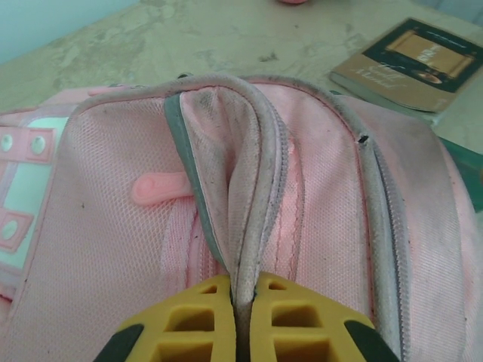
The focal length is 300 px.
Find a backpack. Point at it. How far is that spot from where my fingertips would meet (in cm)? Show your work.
Where the fingertips would meet: pixel (240, 286), depth ≈ 9.4 cm
Backpack: pixel (143, 192), depth ≈ 11.7 cm
Ahead = object depth − fingertip depth = 11.7 − 9.4 = 2.3 cm
Right of the fingertips ≈ -3.8 cm
Down from the fingertips ≈ -2.9 cm
Straight-line distance = √(ahead² + right² + down²) = √(2.3² + (-3.8)² + (-2.9)²) = 5.3 cm
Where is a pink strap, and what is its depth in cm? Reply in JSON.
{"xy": [35, 151], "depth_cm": 15.1}
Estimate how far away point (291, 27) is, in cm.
47.8
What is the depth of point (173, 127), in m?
0.11
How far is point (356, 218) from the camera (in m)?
0.09
